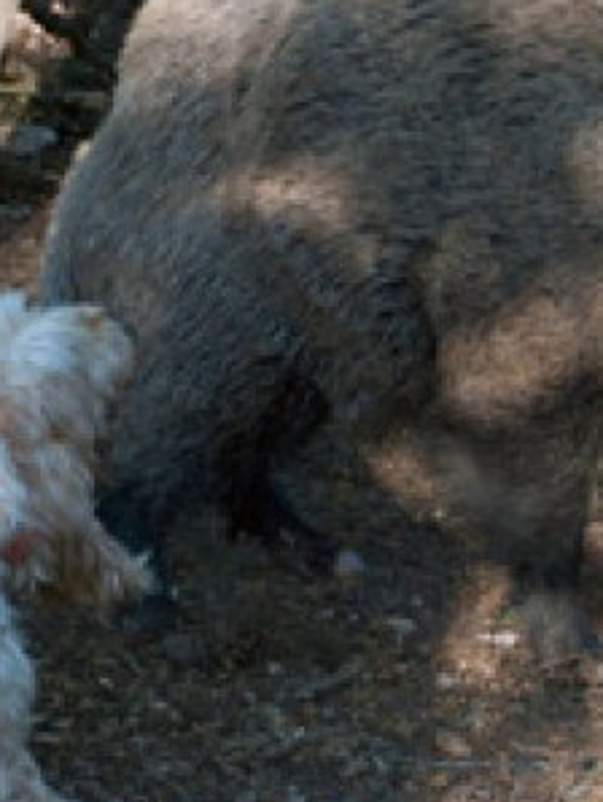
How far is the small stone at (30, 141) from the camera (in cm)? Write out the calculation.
Edges: (5, 140), (58, 140)
True size ≈ 25.9 cm
Size in pixels = 58 - 5 = 53 px
Focal length ≈ 1830 px
Depth = focal length × true size / size in pixels = 1830 × 25.9 / 53 = 894.3 cm
